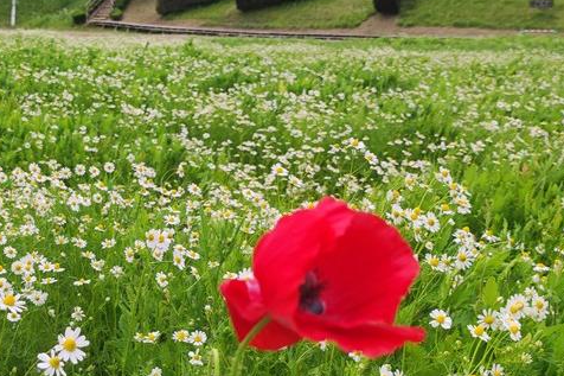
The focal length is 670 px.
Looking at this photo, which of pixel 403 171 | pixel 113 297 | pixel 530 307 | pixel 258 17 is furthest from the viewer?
pixel 258 17

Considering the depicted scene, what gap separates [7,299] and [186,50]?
1020 cm

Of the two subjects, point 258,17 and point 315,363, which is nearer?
point 315,363

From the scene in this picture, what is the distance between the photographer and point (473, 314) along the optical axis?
111 inches

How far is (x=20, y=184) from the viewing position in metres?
3.82

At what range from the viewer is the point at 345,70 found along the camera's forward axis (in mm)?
9725

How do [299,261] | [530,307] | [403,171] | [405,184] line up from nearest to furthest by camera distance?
[299,261], [530,307], [405,184], [403,171]

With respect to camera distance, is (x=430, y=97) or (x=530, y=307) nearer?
(x=530, y=307)

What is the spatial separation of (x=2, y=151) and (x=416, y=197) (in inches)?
120

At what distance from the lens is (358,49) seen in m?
18.0

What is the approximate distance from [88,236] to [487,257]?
184 centimetres

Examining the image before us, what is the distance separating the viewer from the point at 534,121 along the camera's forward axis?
7128 mm

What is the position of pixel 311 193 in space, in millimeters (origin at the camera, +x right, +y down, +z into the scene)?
(178, 42, 4676)

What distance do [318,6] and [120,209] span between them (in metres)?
32.6

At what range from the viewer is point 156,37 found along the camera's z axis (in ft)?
74.5

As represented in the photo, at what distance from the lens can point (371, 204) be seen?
3938 millimetres

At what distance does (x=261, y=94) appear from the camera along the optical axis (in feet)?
25.1

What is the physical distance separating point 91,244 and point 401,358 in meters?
1.57

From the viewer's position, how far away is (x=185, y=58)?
35.1 feet

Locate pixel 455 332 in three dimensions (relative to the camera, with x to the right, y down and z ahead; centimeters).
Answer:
(64, 55, 270)

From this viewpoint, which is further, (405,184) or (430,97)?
(430,97)

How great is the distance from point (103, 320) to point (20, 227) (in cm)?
74

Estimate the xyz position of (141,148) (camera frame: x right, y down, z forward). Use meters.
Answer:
(-1.09, -0.31, 5.12)
